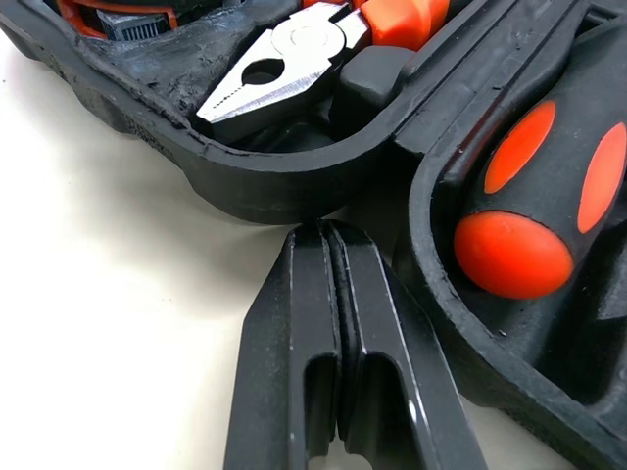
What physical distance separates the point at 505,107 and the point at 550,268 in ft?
0.133

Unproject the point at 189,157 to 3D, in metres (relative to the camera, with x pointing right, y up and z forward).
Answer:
(-0.026, 0.016, 0.080)

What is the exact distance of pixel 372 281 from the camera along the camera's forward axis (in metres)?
0.067

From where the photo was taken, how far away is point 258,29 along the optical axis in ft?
0.344

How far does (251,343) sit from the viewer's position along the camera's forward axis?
0.059 meters

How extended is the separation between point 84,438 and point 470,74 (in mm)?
116

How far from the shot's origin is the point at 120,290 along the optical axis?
92 mm

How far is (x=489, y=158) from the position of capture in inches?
3.39

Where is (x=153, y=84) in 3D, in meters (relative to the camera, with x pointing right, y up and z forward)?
(-0.038, 0.036, 0.090)

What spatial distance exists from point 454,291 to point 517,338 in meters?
0.032

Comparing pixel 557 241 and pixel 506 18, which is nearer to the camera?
pixel 557 241

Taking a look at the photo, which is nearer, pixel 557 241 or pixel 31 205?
pixel 557 241

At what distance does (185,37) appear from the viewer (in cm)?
10.1

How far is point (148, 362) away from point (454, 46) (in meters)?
0.104

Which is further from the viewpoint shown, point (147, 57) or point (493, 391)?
point (147, 57)

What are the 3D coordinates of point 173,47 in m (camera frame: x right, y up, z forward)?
(-0.036, 0.049, 0.099)

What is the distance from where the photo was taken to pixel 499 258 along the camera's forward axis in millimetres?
73

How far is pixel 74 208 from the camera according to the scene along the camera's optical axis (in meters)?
0.104

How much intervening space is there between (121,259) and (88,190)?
0.089 feet

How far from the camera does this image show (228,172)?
7.6 cm
